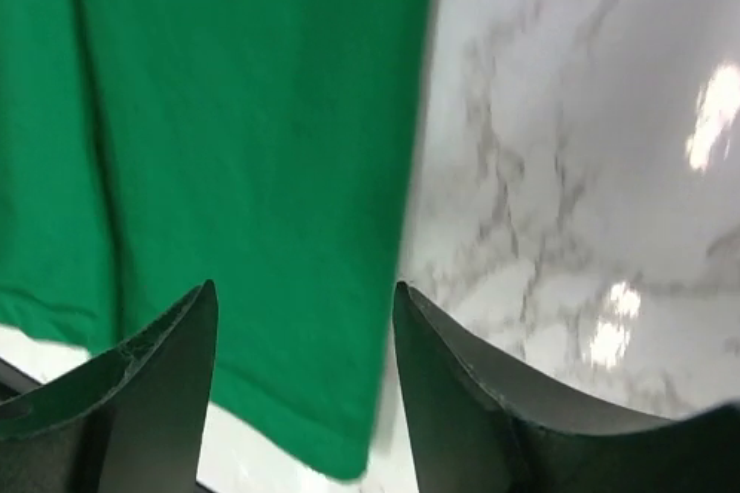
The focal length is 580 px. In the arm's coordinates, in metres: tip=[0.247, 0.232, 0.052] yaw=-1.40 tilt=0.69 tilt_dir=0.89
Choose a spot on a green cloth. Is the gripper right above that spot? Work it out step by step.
Green cloth: pixel (180, 45)
Spot straight below the gripper: (368, 240)
Offset right in the image ≈ -0.066 m
Offset up in the image ≈ 0.058 m
Image right, in the arm's axes = (cos(yaw), sin(yaw)) = (cos(-1.40), sin(-1.40)) = (0.170, -0.985)
Image up, in the arm's axes = (-sin(yaw), cos(yaw)) = (0.985, 0.170)
Move = offset right · image right + offset up · image up = -0.066 · (0.170, -0.985) + 0.058 · (0.985, 0.170) = (0.046, 0.075) m
Goal = tip + move = (0.247, 0.232) + (0.046, 0.075) = (0.293, 0.307) m
Length of the move = √(0.046² + 0.075²) = 0.088 m
Lined up (within 0.02 m)? 0.088 ≥ 0.02, so no
